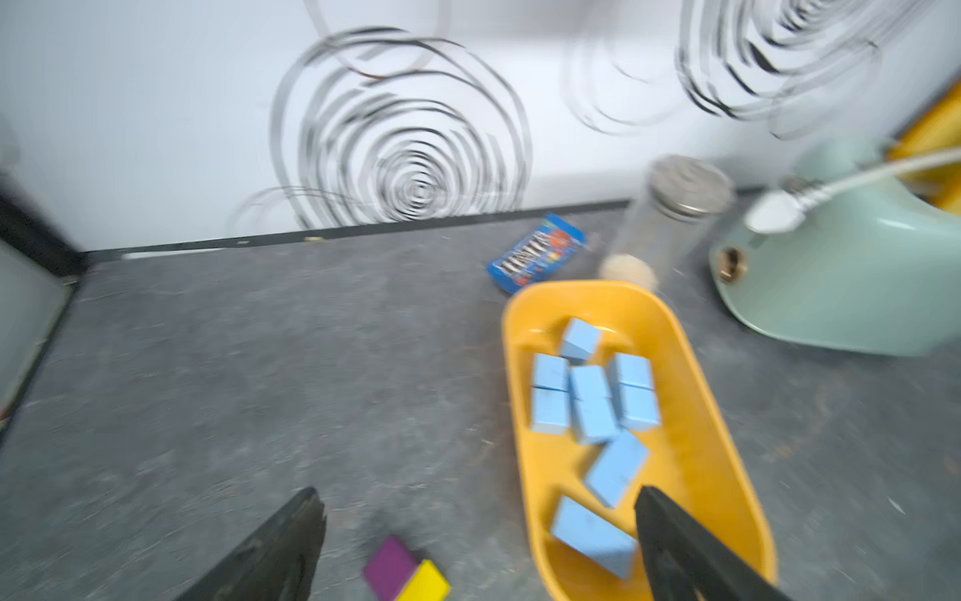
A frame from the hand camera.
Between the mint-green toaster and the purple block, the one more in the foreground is the purple block.
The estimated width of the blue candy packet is 6 cm.
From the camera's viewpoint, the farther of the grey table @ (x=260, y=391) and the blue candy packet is the blue candy packet.
